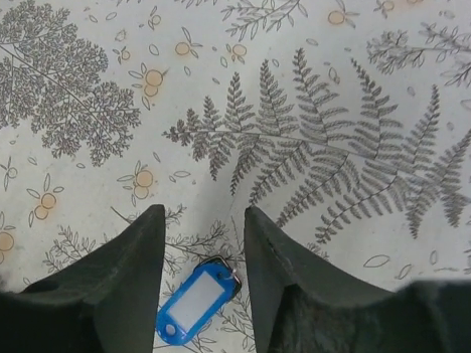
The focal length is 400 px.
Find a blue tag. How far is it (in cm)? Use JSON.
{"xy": [212, 284], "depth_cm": 20.3}
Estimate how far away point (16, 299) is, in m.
0.04
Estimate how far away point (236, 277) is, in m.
0.20
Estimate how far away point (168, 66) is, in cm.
23.1
